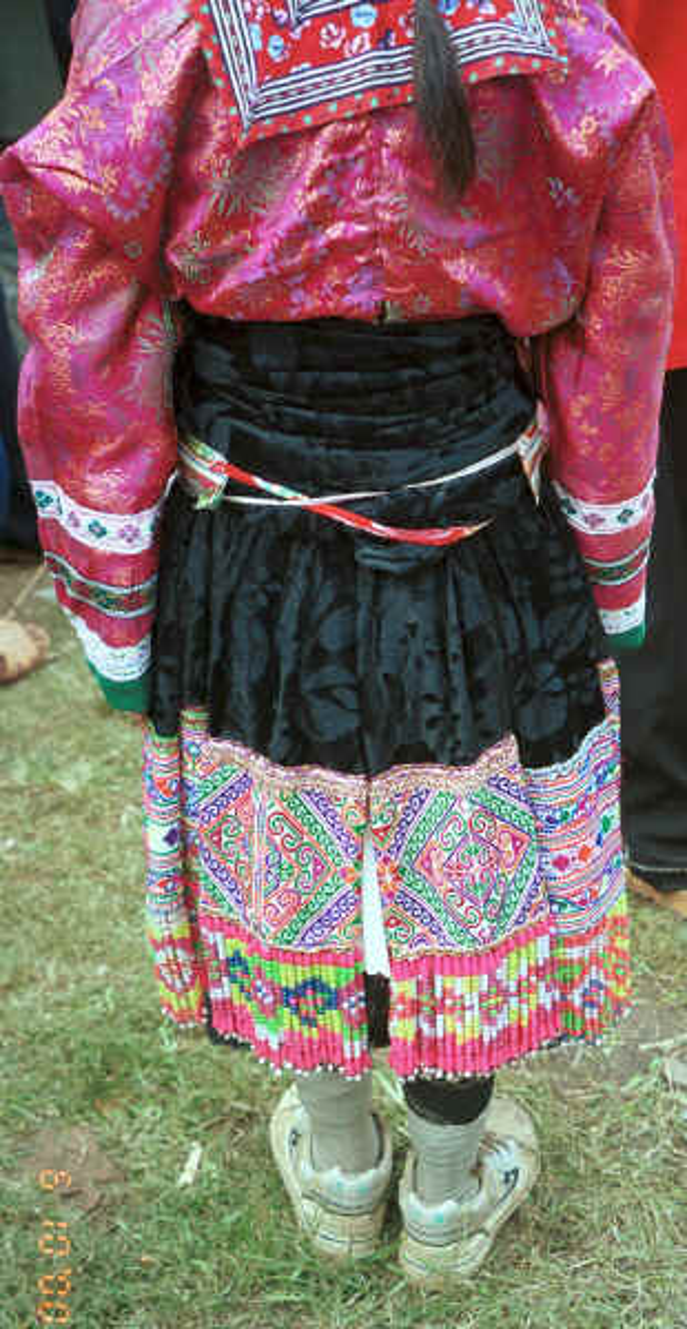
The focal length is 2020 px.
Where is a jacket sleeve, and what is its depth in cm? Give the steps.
Position in the image: (614, 382)
Endpoints: (610, 639), (646, 102)
Size in the image = √((646 − 610)² + (639 − 102)²) = 538 px
True size ≈ 41.8 cm
Depth = focal length × true size / size in the image = 2020 × 41.8 / 538 = 156.9 cm
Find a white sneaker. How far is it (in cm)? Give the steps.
Position in the image: (475, 1217)
Endpoints: (413, 1281), (530, 1117)
Size in the image = √((530 − 413)² + (1281 − 1117)²) = 201 px
True size ≈ 19.5 cm
Depth = focal length × true size / size in the image = 2020 × 19.5 / 201 = 196.0 cm
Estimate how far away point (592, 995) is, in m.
1.755
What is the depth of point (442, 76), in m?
1.359
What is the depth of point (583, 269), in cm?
150.9
